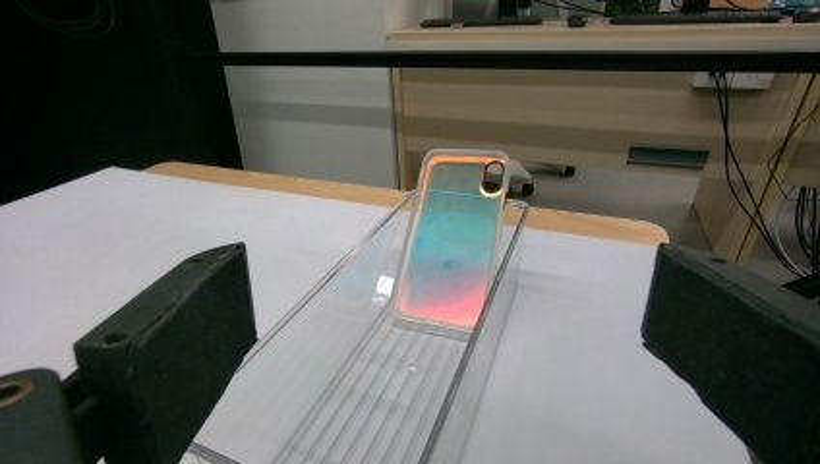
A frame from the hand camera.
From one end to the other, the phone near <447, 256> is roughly 14.2cm.
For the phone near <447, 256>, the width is 7.1cm.
